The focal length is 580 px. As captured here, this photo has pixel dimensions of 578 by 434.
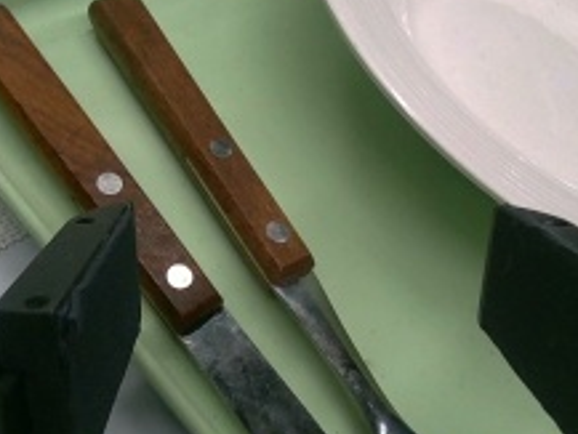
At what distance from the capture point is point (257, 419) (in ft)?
0.403

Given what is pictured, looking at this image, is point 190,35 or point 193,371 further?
point 190,35

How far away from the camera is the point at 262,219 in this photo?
0.142m

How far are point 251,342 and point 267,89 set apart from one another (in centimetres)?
8.5

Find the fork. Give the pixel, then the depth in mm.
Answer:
[214,158], 147 mm

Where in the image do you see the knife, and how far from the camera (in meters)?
(89, 169), 0.133 meters

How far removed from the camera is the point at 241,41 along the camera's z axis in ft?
0.622

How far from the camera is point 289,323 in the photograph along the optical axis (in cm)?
14.1

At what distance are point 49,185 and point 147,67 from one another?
0.042 metres

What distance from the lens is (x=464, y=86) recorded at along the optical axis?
8.55 inches

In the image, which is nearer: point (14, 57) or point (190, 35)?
point (14, 57)

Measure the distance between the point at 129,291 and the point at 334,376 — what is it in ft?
0.213

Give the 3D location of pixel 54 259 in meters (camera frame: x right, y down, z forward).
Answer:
(-0.032, 0.006, 0.076)

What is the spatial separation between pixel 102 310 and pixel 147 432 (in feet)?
0.181

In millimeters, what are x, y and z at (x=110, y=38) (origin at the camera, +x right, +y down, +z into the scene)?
(-51, -51, 163)

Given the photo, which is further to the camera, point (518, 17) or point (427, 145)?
point (518, 17)

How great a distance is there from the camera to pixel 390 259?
0.534ft

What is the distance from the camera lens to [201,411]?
121 millimetres

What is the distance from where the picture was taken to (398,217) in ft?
0.565
